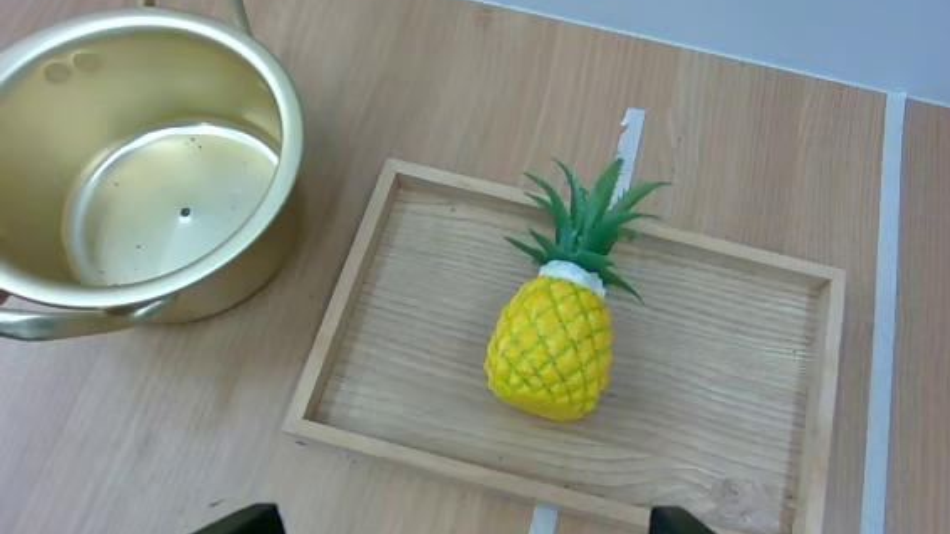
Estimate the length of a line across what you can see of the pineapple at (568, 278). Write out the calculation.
True size ~ 11.0 cm
Endpoints: (537, 413), (590, 190)
Size in the image = sqrt((590 - 537)**2 + (413 - 190)**2) = 229 px
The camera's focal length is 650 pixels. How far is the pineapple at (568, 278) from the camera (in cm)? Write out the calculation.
Depth = focal length * true size / size in the image = 650 * 11.0 / 229 = 31.2 cm
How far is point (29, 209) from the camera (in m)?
0.33
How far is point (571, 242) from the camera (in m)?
0.31
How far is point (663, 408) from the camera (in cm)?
33.7
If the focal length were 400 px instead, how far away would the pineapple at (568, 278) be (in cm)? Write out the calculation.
Depth = focal length * true size / size in the image = 400 * 11.0 / 229 = 19.2 cm
